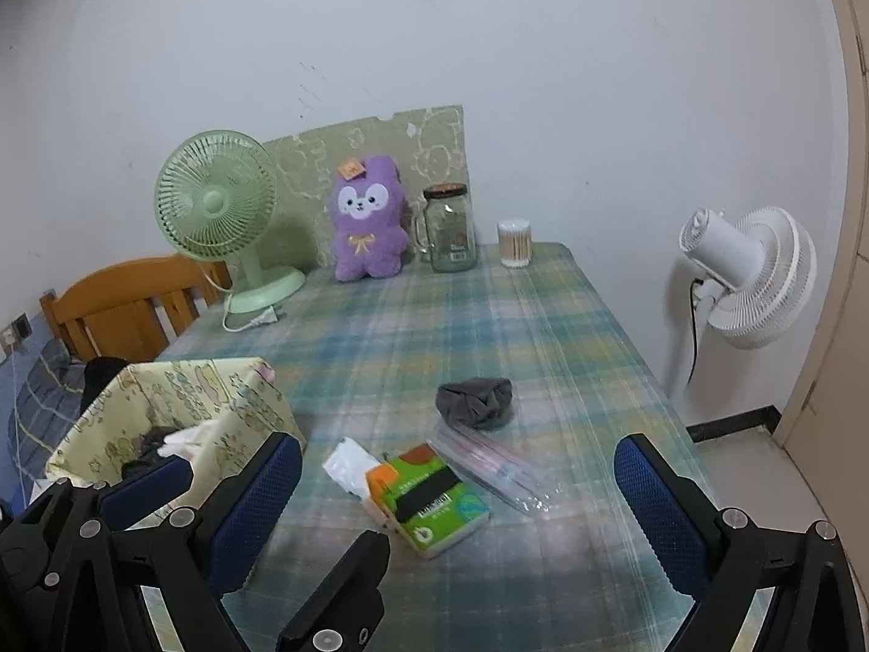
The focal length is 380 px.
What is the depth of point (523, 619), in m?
0.17
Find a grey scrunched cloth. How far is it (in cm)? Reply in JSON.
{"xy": [475, 400], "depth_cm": 28.4}
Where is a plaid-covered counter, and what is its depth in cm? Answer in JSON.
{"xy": [460, 335], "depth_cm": 45.3}
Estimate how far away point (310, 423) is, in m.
0.34
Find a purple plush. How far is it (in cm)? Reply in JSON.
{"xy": [368, 218], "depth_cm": 60.6}
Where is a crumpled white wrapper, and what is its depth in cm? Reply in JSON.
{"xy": [350, 465], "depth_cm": 27.3}
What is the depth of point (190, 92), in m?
0.53
